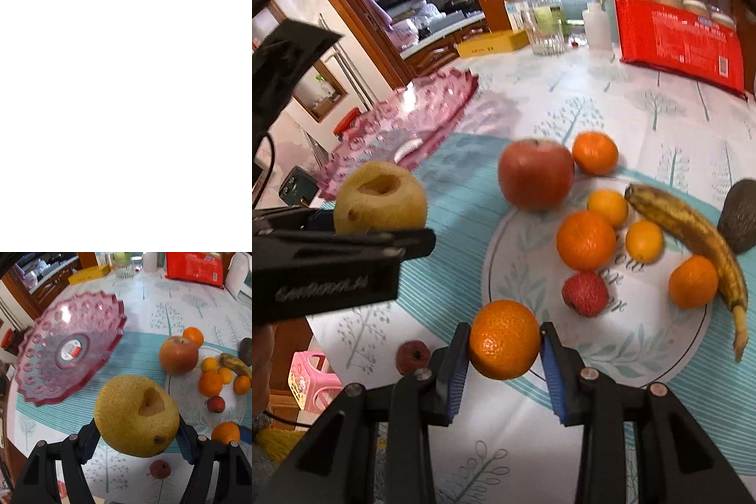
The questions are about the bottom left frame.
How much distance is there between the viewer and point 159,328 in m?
0.238

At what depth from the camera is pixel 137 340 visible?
23.4 centimetres

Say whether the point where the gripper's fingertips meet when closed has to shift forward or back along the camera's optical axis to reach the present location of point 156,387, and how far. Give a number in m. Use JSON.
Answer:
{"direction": "back", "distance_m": 0.039}

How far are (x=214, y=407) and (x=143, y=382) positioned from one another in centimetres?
15.0

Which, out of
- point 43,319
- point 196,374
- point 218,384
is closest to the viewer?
point 218,384

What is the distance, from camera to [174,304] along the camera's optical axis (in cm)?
26.4

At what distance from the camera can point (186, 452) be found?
0.206ft

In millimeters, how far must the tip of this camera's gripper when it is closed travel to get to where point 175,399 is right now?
92

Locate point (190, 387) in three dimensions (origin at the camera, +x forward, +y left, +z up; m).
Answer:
(0.187, -0.114, -0.017)

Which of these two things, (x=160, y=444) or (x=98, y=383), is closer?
(x=160, y=444)

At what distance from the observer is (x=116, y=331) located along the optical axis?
6.45 inches

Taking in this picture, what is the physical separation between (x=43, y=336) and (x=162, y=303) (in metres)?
0.329

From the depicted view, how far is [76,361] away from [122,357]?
0.097 meters

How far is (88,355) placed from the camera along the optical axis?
8.79 inches

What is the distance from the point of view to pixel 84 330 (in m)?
0.257

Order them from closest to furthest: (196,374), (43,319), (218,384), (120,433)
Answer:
(120,433), (218,384), (196,374), (43,319)

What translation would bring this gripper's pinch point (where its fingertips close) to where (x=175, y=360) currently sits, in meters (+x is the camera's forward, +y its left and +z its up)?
(0.031, -0.061, 0.067)

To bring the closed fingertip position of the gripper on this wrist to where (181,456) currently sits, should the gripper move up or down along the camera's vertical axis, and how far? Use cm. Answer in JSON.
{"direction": "down", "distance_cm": 9.0}

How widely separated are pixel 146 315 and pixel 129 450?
278 millimetres

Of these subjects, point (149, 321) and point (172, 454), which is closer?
point (172, 454)

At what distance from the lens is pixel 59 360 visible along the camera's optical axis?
0.244 metres

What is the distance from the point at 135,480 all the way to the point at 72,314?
386mm

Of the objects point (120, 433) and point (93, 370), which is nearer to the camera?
point (120, 433)

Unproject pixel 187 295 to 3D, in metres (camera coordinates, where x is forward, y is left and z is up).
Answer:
(0.278, -0.187, 0.269)

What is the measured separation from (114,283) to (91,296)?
0.664 ft

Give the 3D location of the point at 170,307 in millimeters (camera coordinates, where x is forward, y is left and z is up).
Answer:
(260, -112, 189)

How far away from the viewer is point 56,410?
0.680 ft
